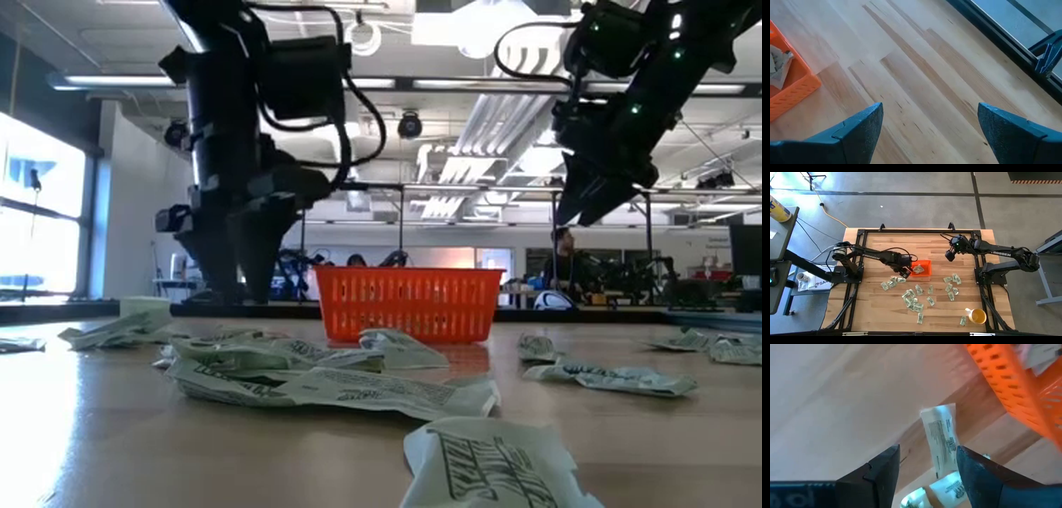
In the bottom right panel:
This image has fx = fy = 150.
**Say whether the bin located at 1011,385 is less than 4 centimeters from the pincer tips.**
no

